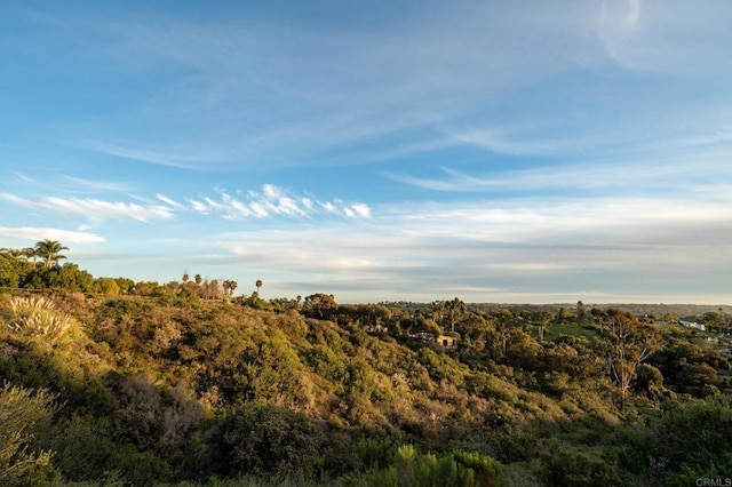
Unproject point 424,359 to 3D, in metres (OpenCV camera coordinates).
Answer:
(4.96, 9.77, 33.69)

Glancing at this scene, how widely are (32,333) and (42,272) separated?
28968mm

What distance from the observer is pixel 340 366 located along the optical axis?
86.1ft

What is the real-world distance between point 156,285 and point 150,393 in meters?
47.3

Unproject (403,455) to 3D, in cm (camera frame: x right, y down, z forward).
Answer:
(73, 418, 788)

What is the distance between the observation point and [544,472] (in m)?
7.59

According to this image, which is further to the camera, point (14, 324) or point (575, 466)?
point (14, 324)

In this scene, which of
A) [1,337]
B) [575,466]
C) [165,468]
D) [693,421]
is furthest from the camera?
[1,337]

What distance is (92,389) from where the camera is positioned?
506 inches

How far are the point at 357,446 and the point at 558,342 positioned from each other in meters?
50.9

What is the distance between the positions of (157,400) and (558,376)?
3590cm

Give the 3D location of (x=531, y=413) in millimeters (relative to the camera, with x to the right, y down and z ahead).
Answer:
(11472, 11789, 27781)

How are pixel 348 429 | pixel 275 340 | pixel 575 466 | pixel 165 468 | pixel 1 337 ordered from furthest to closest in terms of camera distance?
pixel 275 340
pixel 348 429
pixel 1 337
pixel 165 468
pixel 575 466

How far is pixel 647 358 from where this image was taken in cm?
5278

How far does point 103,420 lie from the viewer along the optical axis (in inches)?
460

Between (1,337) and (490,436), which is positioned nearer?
(1,337)

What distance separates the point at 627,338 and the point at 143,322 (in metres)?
55.8

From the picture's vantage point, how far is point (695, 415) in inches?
340

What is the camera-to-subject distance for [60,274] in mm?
35062

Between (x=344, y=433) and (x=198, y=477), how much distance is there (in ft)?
30.0

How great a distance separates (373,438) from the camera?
1934 cm

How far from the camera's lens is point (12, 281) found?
33219 millimetres

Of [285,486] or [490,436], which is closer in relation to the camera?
[285,486]
